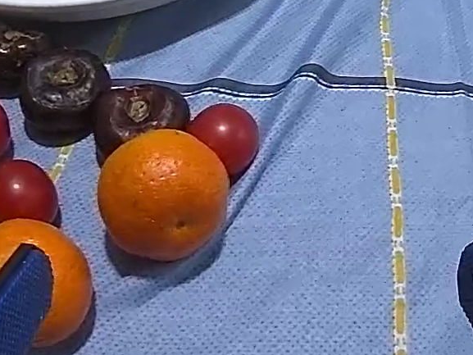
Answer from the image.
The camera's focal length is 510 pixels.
- Fingers open to 30mm. Is the orange seen at column 161, row 195 narrow enough for them? Yes or no?
- no
- I need the orange seen at column 161, row 195 at the blue checked cloth seen at column 443, row 58. Do I move it left or right in the picture?
- right
- Does the blue checked cloth seen at column 443, row 58 have to move farther from or closer to the camera to get to the orange seen at column 161, row 195?
- closer
- Take the blue checked cloth seen at column 443, row 58 as the reference point: in the frame, is the orange seen at column 161, row 195 up or down from it?
- down
